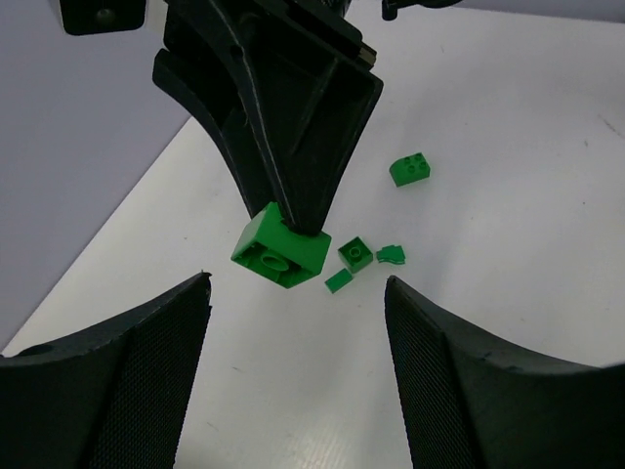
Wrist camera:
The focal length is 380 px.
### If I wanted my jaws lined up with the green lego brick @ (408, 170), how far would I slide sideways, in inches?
5.3 in to the right

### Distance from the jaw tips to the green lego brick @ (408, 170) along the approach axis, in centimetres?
32.0 cm

